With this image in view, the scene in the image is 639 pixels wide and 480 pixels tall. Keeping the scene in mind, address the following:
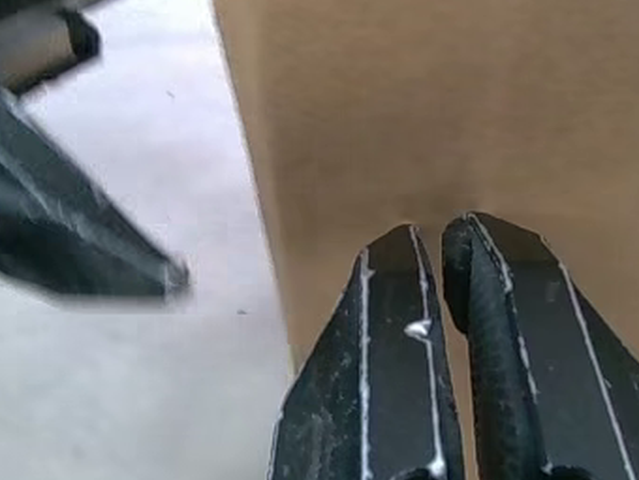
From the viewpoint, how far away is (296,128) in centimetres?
9.4

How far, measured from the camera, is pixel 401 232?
91 millimetres

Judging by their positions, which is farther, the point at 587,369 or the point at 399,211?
the point at 399,211

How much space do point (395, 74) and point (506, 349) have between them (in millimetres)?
36

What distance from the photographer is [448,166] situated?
0.308ft

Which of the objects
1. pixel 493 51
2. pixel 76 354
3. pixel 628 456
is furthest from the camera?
pixel 76 354

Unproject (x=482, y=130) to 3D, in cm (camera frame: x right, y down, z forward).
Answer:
(2.0, -1.4, 9.0)

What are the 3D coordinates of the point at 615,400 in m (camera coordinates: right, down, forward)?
(0.026, 0.014, 0.064)

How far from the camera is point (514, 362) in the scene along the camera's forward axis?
6.7 cm

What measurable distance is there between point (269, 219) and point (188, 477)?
9.5 centimetres

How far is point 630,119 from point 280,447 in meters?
0.056

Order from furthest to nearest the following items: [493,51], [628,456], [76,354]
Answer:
[76,354], [493,51], [628,456]

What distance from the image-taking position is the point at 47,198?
0.316ft

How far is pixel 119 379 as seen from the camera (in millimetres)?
195

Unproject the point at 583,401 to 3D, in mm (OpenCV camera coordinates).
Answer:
(22, 14, 63)

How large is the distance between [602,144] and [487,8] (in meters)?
0.023

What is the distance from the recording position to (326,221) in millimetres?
102

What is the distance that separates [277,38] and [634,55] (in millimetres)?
42

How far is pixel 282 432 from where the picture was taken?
6.7cm

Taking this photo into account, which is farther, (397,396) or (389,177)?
(389,177)

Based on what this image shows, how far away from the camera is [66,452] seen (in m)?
0.183

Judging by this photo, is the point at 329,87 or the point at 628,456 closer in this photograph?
the point at 628,456

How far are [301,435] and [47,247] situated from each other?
48 mm
